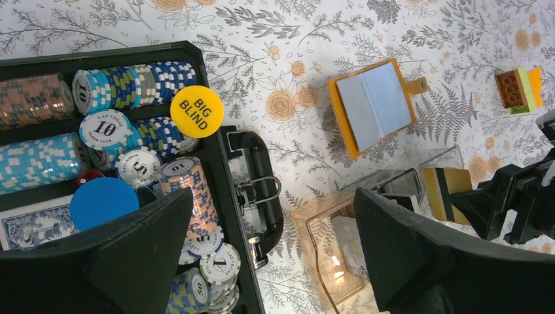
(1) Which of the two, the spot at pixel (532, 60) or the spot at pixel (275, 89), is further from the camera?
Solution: the spot at pixel (532, 60)
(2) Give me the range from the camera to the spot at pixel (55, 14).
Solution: approximately 11.2in
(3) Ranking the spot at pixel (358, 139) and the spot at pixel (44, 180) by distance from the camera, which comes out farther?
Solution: the spot at pixel (358, 139)
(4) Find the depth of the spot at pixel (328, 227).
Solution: approximately 15.1in
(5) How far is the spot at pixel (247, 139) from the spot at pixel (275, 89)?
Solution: approximately 3.4in
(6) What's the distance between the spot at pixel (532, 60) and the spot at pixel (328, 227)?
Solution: approximately 20.4in
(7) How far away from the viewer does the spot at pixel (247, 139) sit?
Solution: approximately 12.5in
